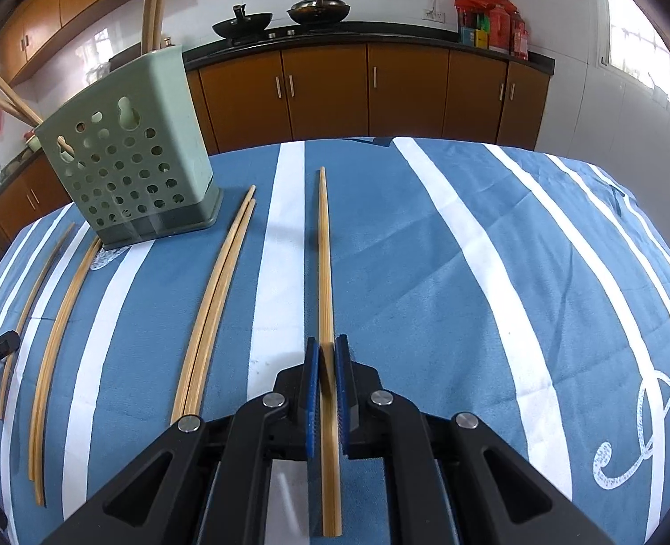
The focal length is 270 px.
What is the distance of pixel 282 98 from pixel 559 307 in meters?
1.282

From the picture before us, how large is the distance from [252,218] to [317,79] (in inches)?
45.19

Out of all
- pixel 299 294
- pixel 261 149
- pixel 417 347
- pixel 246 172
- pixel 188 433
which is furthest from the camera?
pixel 261 149

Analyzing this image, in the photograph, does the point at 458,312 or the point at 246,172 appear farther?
the point at 246,172

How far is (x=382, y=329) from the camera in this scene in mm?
136

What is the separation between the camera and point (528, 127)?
1.214m

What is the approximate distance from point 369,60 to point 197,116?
830mm

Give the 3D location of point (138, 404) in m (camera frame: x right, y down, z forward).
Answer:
(-0.106, 0.071, 0.107)

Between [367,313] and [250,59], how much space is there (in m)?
1.254

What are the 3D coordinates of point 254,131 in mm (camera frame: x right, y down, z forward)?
(-378, -676, 1153)

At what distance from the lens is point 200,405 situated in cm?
11.0

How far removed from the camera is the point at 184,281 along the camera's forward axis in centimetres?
16.3

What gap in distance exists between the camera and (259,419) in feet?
0.222

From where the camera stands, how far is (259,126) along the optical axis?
1.140 meters

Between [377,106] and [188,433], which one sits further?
[377,106]

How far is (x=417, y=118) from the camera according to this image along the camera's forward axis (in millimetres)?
1196

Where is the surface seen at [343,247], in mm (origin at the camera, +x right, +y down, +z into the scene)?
(5, -16, 177)

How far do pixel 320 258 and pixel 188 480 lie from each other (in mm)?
138

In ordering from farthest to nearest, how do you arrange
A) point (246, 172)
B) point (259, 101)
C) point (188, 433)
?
point (259, 101) > point (246, 172) > point (188, 433)

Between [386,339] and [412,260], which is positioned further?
[412,260]

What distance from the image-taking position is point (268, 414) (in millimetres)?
70

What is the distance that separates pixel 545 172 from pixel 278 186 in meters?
0.332

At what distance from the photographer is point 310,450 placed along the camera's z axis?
0.064 m
